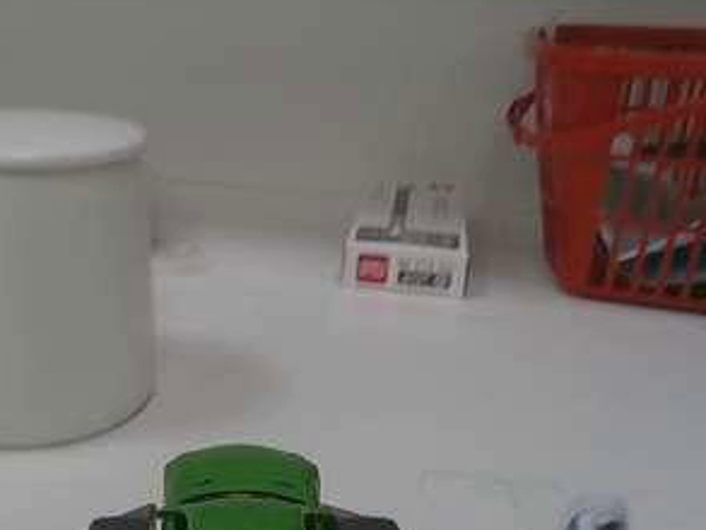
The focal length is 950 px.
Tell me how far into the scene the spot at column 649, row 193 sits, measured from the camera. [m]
Around 0.444 meters
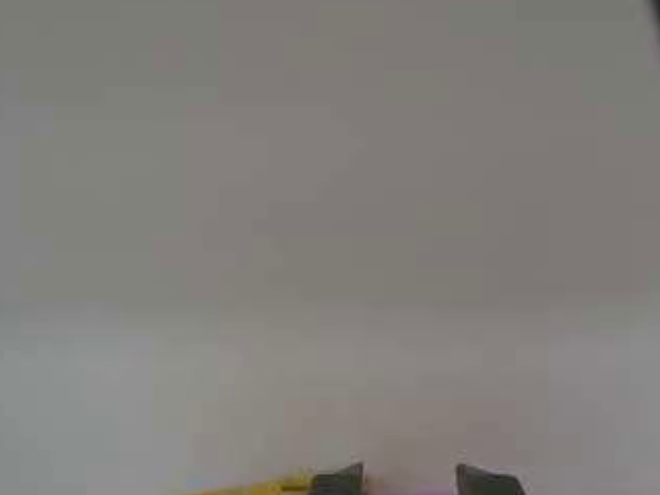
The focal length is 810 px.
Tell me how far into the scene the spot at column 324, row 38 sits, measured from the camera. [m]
Around 0.365 meters
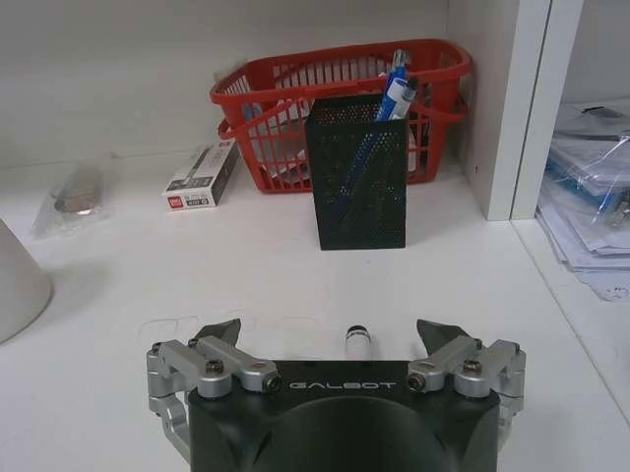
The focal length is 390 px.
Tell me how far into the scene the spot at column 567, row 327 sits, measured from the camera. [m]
Around 0.235 meters
